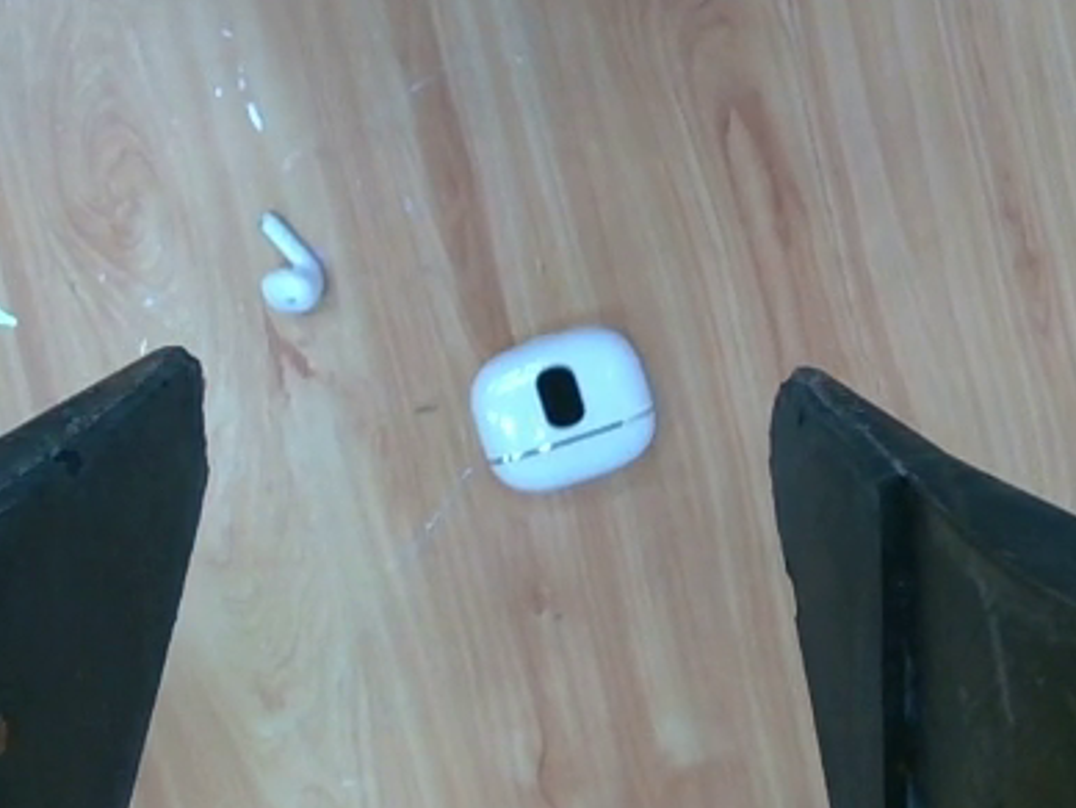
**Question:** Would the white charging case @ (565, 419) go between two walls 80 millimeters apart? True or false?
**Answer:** True

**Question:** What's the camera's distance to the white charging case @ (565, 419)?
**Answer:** About 355 millimeters.

